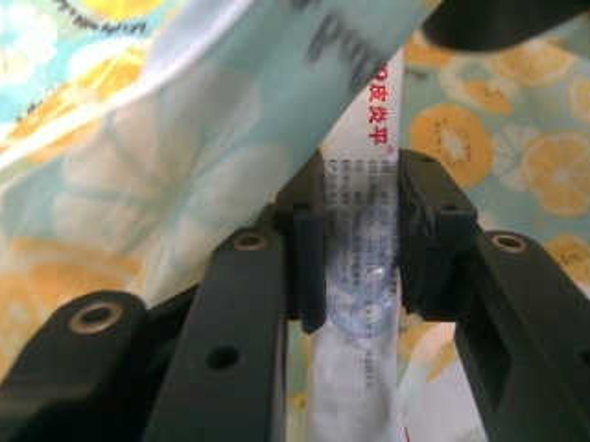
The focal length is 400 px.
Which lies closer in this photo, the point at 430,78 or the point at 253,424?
the point at 253,424

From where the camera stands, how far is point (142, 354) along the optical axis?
6.6cm

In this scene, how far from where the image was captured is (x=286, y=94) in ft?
0.279

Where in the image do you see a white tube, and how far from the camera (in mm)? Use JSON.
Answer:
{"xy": [356, 369], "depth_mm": 97}

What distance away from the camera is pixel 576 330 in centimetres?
5.5

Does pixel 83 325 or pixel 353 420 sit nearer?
pixel 83 325

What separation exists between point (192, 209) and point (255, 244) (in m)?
0.019

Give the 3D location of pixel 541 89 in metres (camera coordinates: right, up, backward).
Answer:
(0.141, 0.076, -0.216)

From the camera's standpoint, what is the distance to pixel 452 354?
0.176 m

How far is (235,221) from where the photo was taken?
93 mm

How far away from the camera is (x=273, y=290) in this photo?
68mm

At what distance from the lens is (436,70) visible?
220mm

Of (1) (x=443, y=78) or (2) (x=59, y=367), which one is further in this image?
(1) (x=443, y=78)

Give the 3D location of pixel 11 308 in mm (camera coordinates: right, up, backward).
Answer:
(-85, -27, -129)

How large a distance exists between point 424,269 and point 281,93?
49 mm

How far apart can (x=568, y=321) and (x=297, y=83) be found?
0.066 meters

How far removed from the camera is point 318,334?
0.103 m
